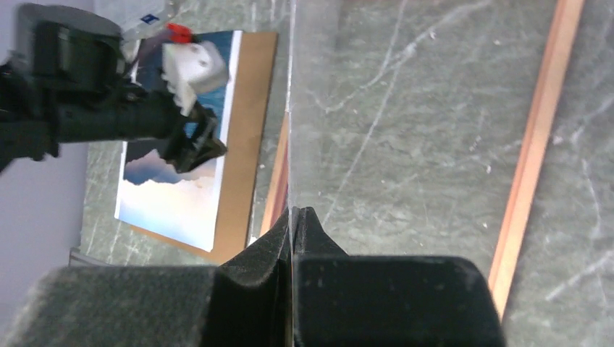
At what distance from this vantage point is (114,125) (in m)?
0.316

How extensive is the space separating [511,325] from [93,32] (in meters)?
0.520

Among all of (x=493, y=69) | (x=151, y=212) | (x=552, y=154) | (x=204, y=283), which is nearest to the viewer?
(x=204, y=283)

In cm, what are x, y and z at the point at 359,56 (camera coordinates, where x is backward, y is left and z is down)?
(-45.4, -6.8, -16.8)

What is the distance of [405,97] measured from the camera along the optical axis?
423 millimetres

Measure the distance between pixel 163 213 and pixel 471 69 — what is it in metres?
0.582

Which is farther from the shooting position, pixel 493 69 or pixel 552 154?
pixel 493 69

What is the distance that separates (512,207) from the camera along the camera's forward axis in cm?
36.1

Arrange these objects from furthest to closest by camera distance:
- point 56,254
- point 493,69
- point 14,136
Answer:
point 56,254 > point 493,69 > point 14,136

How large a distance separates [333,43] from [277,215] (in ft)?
0.917

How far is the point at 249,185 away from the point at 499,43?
408 millimetres

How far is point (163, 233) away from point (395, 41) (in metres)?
0.542

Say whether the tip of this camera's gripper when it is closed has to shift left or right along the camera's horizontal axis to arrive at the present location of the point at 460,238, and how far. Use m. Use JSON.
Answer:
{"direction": "right", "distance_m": 0.189}

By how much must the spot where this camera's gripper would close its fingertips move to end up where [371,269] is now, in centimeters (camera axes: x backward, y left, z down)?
(11.6, -1.2, -0.8)

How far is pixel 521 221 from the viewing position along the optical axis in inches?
13.78

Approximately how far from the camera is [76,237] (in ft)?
2.514

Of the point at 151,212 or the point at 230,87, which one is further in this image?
the point at 151,212

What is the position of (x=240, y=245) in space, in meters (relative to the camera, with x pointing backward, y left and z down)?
(-0.536, 0.123, 0.125)

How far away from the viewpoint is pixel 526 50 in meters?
0.362

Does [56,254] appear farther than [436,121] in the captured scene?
Yes

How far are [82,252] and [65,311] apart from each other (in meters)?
0.910

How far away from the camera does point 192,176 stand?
58.8 cm

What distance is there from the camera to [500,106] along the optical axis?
1.223ft

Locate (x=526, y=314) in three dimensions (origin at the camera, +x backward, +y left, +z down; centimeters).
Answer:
(-35.5, -24.4, 16.2)

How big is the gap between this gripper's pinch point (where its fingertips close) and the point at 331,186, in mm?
319

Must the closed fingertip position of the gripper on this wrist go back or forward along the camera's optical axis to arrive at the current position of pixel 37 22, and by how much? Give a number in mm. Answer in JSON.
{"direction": "forward", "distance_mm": 90}

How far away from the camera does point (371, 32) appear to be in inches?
17.58
